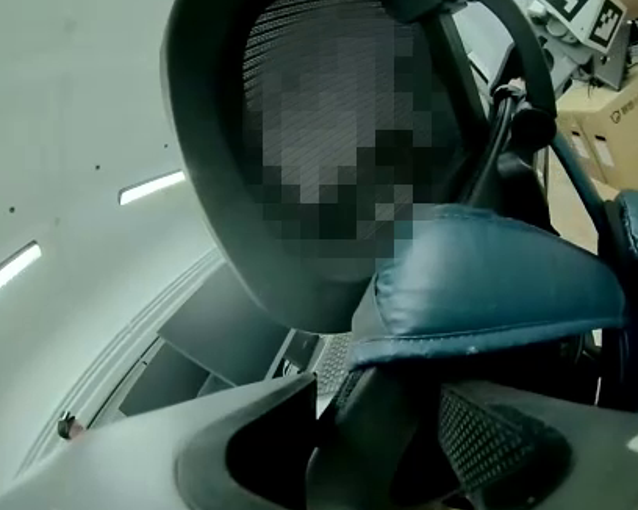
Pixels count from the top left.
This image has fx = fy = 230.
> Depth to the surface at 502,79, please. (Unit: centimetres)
about 21.5 cm
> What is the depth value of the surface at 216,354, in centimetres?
about 56.6 cm
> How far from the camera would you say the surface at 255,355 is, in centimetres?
about 60.9 cm
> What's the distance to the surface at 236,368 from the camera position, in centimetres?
about 56.3 cm
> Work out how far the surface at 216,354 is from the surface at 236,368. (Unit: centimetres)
about 6.1 cm
